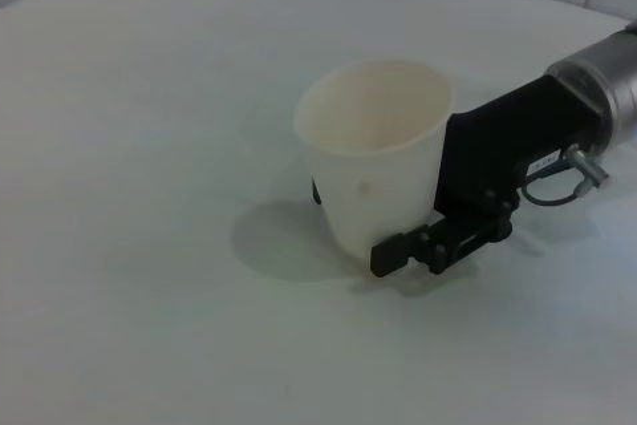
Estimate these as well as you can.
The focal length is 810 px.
The physical width of the white paper cup comes out to 6.4cm.
The distance between the lens and the white paper cup is 39.8cm.
